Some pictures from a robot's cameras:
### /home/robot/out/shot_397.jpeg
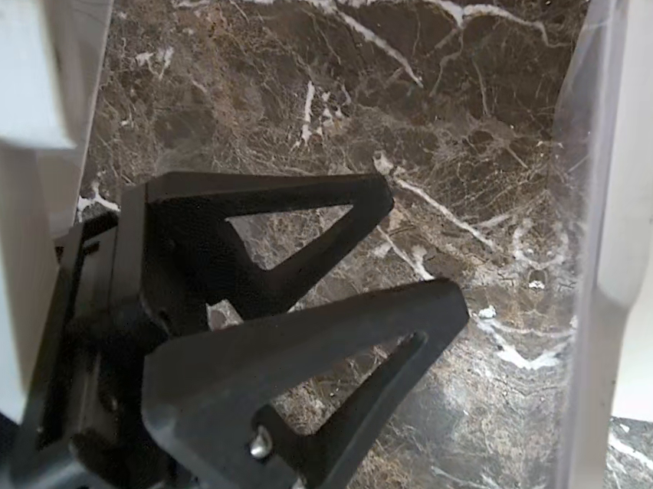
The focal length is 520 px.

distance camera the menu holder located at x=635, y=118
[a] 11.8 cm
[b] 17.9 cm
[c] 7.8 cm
c
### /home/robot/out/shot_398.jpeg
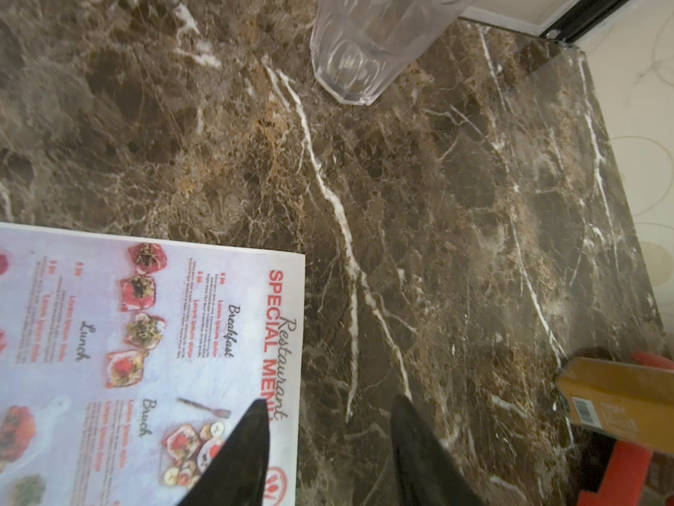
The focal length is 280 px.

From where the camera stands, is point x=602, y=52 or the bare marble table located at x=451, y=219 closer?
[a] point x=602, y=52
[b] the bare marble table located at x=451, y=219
b
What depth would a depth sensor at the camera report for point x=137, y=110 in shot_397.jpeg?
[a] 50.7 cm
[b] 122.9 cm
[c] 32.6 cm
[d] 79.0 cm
a
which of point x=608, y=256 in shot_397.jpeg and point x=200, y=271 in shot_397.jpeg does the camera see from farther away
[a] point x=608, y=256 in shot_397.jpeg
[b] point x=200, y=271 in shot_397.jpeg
b
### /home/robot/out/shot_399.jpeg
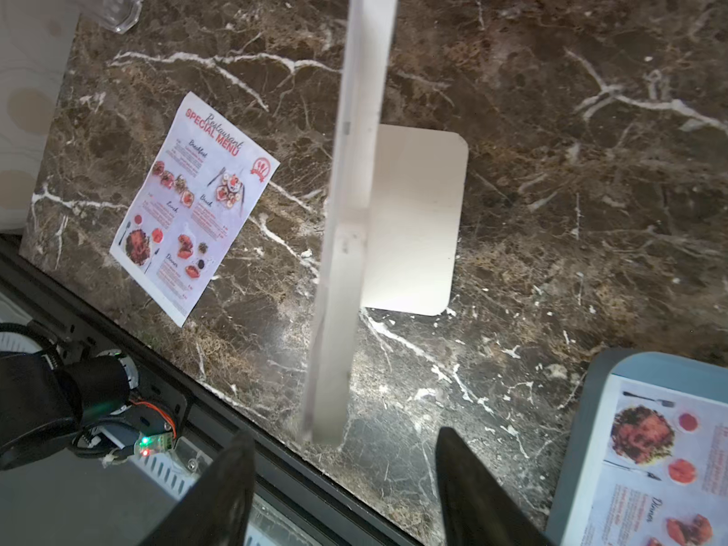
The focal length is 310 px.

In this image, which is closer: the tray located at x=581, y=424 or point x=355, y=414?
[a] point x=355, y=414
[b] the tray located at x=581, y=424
b
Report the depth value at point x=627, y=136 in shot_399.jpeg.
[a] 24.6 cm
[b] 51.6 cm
a
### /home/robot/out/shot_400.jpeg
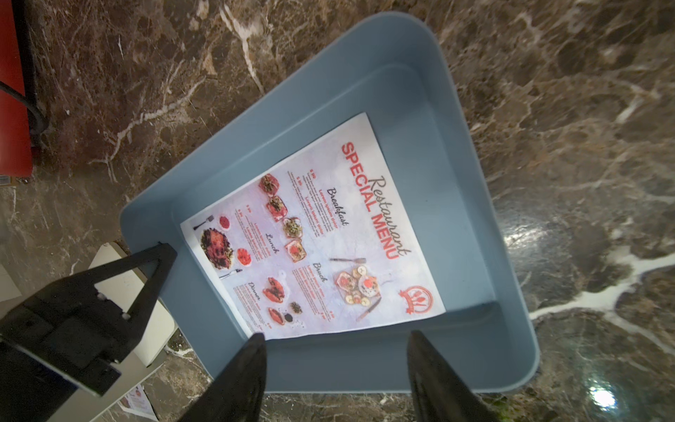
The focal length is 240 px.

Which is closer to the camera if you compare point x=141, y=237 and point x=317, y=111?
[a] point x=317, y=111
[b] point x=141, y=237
a
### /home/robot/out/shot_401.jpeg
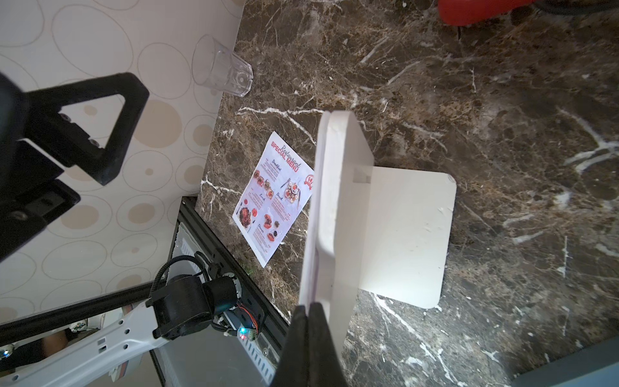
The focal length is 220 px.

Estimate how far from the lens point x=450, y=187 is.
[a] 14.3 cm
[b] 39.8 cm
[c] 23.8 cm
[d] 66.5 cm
c
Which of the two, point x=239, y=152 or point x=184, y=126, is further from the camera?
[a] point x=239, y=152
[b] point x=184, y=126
b
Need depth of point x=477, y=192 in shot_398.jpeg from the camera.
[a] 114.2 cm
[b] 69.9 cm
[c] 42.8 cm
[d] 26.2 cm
d
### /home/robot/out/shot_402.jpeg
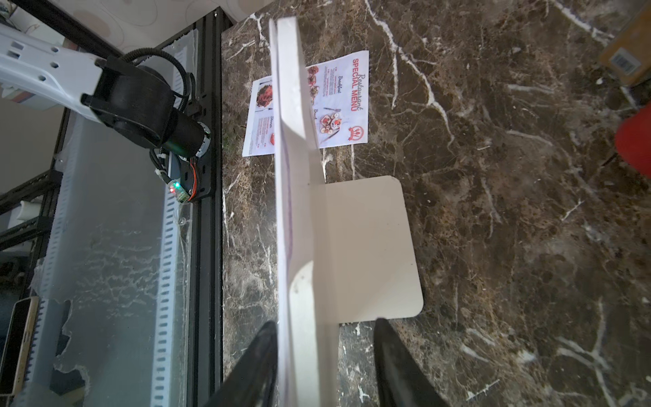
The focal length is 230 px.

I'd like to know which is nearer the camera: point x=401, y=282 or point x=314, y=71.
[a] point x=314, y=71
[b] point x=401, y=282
b
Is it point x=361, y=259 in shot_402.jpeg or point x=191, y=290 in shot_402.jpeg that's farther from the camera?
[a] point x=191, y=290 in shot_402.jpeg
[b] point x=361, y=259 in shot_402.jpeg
a
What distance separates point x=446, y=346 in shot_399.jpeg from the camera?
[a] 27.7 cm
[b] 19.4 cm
a
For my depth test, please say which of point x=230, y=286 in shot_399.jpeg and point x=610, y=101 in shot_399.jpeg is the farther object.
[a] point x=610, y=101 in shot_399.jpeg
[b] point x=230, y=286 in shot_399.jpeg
b
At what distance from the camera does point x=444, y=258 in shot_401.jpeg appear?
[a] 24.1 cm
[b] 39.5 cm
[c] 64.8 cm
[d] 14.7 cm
a
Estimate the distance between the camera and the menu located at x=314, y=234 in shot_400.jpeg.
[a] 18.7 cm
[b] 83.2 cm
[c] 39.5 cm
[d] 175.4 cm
a
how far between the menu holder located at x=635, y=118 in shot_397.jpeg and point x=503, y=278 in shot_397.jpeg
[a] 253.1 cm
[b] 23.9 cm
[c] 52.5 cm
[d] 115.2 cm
b
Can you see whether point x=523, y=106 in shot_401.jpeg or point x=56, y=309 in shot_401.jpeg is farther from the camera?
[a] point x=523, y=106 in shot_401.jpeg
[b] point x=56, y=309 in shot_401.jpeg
b
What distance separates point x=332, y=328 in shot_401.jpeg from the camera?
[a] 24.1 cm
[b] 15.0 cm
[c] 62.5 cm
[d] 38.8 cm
b
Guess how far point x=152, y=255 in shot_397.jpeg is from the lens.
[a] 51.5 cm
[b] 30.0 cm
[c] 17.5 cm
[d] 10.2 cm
c
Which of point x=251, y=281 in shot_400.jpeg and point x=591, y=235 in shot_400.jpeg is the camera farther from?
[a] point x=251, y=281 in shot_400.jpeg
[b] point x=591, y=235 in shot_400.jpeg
a
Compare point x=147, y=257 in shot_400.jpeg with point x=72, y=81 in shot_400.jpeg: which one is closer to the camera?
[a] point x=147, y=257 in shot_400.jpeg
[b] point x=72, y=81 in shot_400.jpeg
a
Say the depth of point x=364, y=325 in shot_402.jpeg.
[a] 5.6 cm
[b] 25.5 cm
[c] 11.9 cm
b
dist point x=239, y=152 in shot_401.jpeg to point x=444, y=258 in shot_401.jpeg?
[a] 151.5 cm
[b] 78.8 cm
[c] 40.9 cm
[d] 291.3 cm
c
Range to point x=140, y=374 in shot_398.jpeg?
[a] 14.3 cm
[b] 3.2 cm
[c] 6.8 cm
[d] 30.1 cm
a
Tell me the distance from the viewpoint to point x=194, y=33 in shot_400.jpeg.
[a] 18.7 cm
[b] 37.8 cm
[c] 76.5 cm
a
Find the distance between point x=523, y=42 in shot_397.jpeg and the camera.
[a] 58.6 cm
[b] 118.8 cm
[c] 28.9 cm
c
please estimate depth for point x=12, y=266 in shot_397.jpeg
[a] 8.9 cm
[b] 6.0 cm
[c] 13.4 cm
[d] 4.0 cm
c
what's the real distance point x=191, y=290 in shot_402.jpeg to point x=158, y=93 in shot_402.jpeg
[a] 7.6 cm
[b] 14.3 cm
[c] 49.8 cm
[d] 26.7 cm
d
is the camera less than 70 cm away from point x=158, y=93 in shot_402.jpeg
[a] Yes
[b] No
a
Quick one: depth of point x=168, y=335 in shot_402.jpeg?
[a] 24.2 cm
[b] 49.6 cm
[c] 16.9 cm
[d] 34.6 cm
d
